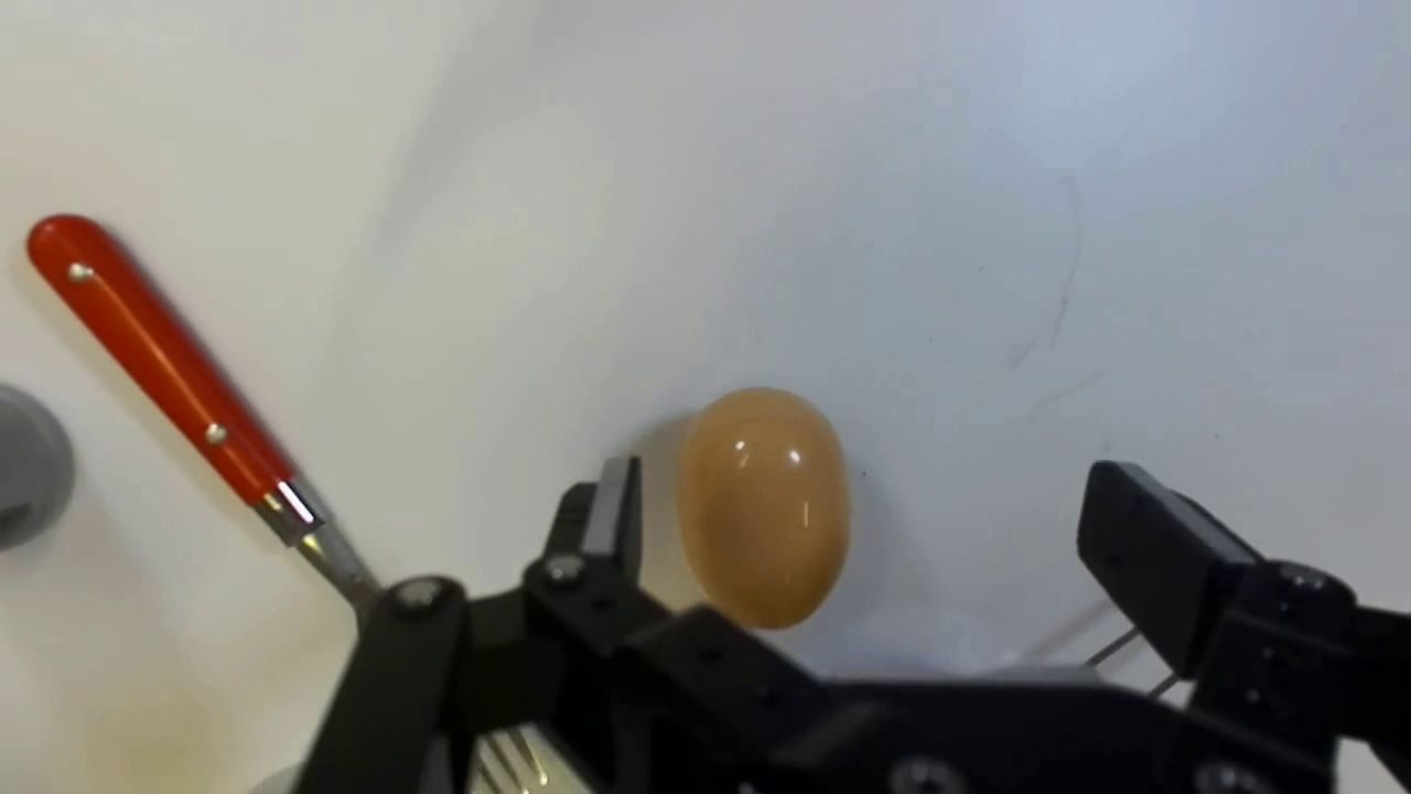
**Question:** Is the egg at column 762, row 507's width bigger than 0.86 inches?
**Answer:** yes

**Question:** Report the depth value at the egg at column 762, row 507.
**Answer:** Close to 18.3 centimeters.

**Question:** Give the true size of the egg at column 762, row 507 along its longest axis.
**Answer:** I'd put the egg at column 762, row 507 at 5.8 centimeters.

